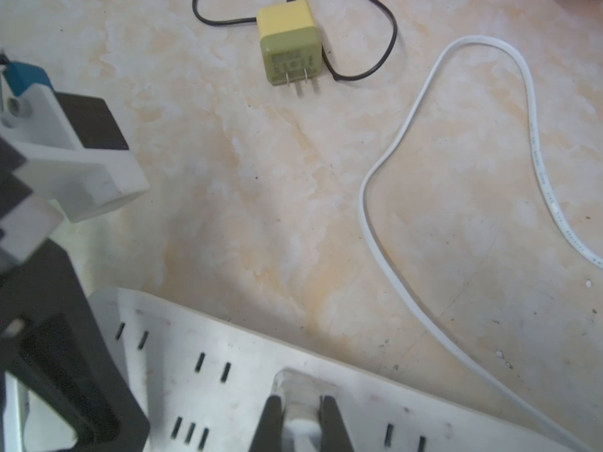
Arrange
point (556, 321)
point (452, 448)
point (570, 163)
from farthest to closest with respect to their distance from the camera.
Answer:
point (570, 163) → point (556, 321) → point (452, 448)

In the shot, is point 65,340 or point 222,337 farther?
point 222,337

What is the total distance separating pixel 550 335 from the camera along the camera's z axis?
0.139 metres

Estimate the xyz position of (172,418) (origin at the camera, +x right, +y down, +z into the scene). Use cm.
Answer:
(-5.4, 7.5, 11.9)

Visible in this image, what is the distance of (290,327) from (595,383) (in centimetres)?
14.3

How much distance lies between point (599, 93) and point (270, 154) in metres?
0.211

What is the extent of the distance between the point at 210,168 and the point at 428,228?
5.41 inches

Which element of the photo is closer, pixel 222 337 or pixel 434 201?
pixel 222 337

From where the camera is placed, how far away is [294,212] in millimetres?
172

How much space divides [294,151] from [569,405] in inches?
7.22

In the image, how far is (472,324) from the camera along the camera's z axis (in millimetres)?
143

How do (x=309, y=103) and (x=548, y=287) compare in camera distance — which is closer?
(x=548, y=287)

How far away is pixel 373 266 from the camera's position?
15.7 cm

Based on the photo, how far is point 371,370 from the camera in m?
0.140

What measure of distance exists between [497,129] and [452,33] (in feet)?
0.264

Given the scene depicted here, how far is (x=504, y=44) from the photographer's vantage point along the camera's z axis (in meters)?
0.200

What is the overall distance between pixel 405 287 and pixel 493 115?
0.121m

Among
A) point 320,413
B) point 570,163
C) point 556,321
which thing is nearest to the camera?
point 320,413

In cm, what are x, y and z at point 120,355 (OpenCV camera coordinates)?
(-8.2, 5.5, 12.9)

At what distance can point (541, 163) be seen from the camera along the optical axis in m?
0.170

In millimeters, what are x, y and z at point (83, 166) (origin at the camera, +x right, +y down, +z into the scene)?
(-84, -21, 111)

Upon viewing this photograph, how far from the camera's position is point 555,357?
13.5cm

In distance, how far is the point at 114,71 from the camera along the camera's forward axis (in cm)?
22.0
